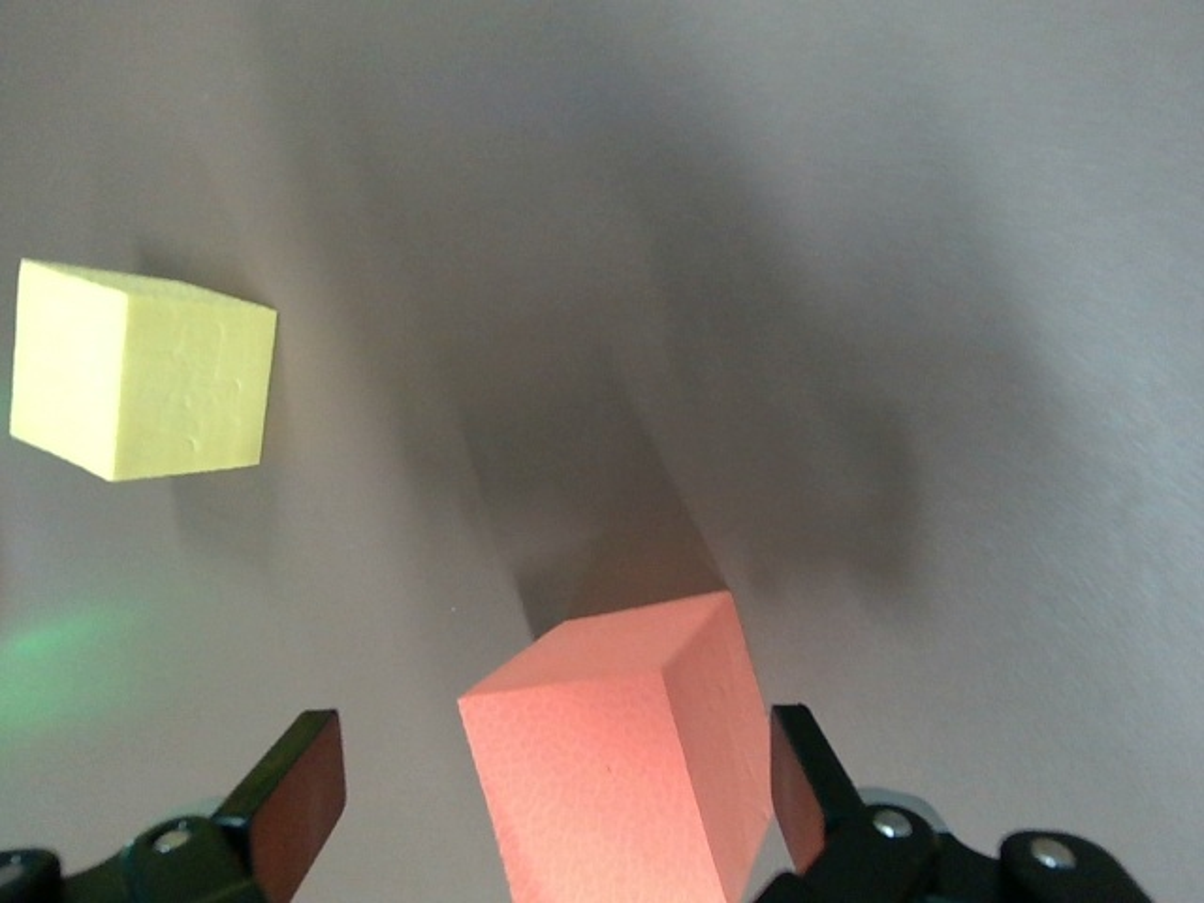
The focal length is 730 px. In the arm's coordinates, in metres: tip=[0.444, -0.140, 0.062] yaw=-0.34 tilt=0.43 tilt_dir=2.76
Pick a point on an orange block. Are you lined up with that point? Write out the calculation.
Orange block: at (625, 772)
Where the gripper would land: (576, 703)
Offset right in the image ≈ 0.013 m
Offset up in the image ≈ -0.016 m
Image right, in the arm's axes = (cos(yaw), sin(yaw)) = (cos(-0.34), sin(-0.34)) = (0.943, -0.333)
Image up, in the arm's axes = (-sin(yaw), cos(yaw)) = (0.333, 0.943)
Move = offset right × image right + offset up × image up = 0.013 × (0.943, -0.333) + (-0.016) × (0.333, 0.943) = (0.007, -0.019) m
Goal = tip + move = (0.444, -0.140) + (0.007, -0.019) = (0.451, -0.159) m
Distance to move = √(0.007² + (-0.019)²) = 0.02025 m
Lined up (within 0.02 m)? 0.02025 ≥ 0.02, so no
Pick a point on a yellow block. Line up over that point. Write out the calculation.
Yellow block: at (143, 369)
Where the gripper would land: (576, 703)
Offset right in the image ≈ -0.166 m
Offset up in the image ≈ 0.081 m
Image right, in the arm's axes = (cos(yaw), sin(yaw)) = (cos(-0.34), sin(-0.34)) = (0.943, -0.333)
Image up, in the arm's axes = (-sin(yaw), cos(yaw)) = (0.333, 0.943)
Move = offset right × image right + offset up × image up = -0.166 × (0.943, -0.333) + 0.081 × (0.333, 0.943) = (-0.130, 0.132) m
Goal = tip + move = (0.444, -0.140) + (-0.130, 0.132) = (0.314, -0.008) m
Distance to move = √((-0.130)² + 0.132²) = 0.185 m
Already lined up (within 0.02 m)? 0.185 ≥ 0.02, so no
